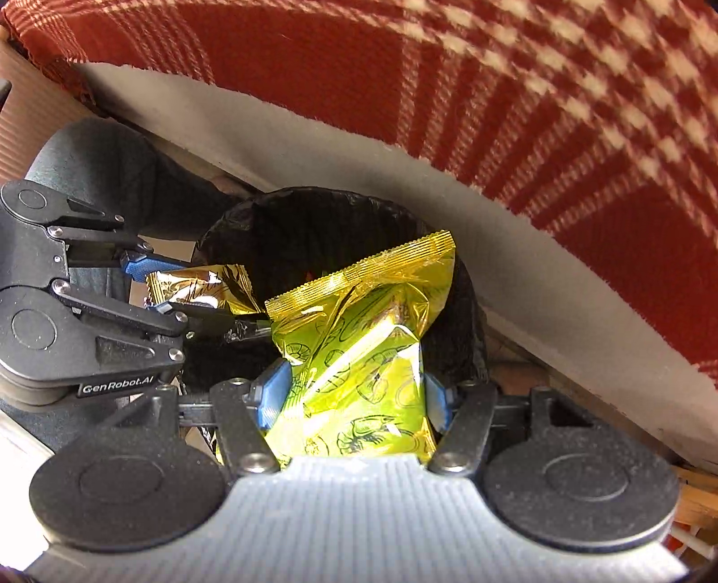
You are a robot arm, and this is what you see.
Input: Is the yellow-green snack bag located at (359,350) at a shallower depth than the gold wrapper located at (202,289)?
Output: Yep
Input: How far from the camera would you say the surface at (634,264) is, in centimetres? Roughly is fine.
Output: 10
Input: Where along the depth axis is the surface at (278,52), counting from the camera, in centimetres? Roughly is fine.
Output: 12
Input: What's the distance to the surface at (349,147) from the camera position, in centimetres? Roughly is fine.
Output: 29
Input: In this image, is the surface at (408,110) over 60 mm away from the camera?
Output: Yep
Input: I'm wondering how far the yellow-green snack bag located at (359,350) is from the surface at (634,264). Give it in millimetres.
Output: 121
